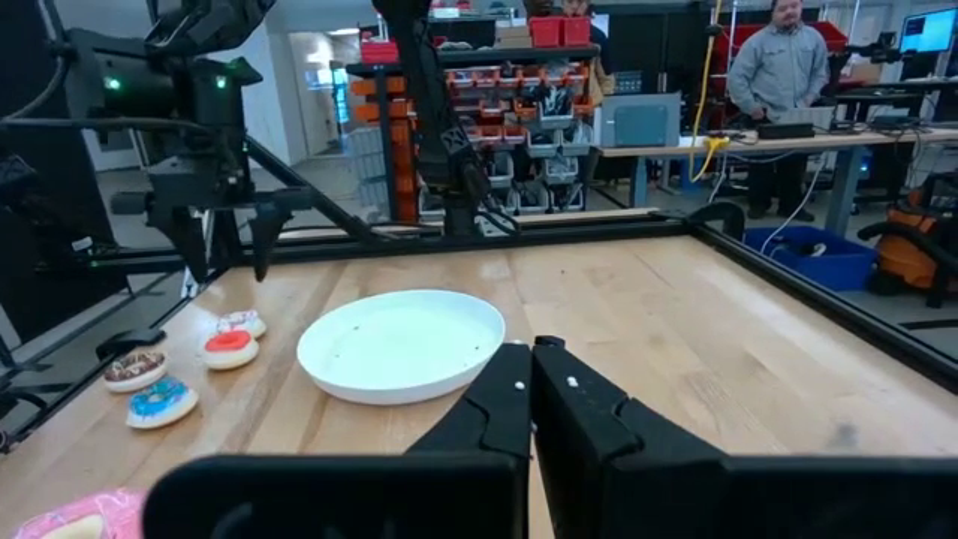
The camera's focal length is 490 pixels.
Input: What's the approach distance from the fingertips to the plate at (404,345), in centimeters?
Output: 32.6 cm
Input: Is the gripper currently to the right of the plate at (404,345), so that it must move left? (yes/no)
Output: yes
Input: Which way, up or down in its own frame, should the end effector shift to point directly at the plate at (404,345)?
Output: down
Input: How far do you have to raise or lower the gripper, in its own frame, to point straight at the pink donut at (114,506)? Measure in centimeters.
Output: 16.3 cm down
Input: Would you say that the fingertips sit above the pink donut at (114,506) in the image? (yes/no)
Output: yes
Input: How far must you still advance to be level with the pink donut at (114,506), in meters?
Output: 0.110 m
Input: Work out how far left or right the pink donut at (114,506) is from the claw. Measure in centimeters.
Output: 21.8 cm left
